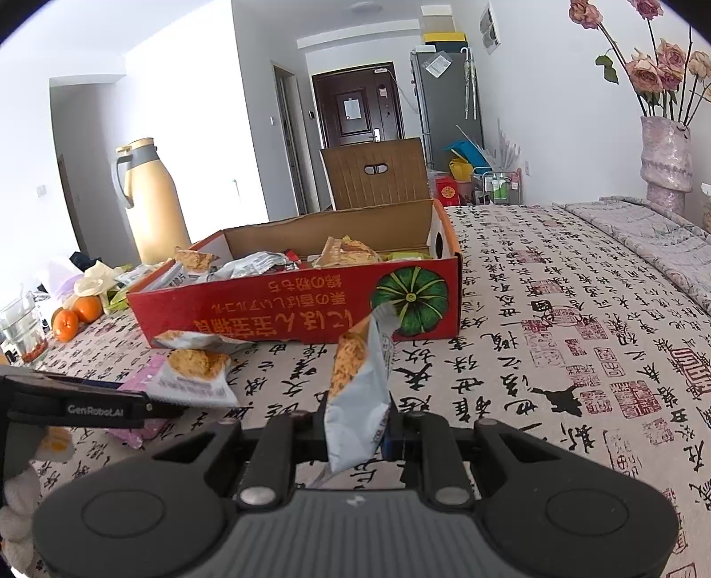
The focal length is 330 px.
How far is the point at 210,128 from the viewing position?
7.826ft

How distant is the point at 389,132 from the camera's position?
4.18 metres

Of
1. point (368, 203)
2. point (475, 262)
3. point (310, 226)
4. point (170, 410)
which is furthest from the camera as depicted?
point (368, 203)

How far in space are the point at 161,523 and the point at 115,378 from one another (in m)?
0.33

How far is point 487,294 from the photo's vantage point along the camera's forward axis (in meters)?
0.32

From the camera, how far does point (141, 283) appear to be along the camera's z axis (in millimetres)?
310

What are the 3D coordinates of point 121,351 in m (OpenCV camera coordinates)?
(-0.287, 0.037, 0.329)

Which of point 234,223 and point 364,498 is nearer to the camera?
point 364,498

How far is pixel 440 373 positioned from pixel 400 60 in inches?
194.73

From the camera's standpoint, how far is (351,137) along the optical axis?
4291 millimetres

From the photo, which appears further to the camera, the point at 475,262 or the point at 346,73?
the point at 346,73

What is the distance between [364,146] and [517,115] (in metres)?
1.17

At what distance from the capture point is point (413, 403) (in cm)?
20.6

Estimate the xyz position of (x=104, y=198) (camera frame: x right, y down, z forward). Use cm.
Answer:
(-295.0, -143.2, 283.0)

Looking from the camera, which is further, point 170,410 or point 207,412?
point 207,412

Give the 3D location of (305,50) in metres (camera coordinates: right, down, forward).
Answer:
(-0.727, -3.856, 3.509)

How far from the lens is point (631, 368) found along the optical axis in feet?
0.60

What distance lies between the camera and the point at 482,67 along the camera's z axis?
1.94m

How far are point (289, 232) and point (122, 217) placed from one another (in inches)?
146.38

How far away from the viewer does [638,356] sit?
0.19 meters

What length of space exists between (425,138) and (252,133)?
1.58 meters

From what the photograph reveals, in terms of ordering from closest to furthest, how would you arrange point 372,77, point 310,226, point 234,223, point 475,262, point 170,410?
point 170,410 < point 475,262 < point 310,226 < point 234,223 < point 372,77

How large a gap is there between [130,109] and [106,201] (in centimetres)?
112.5
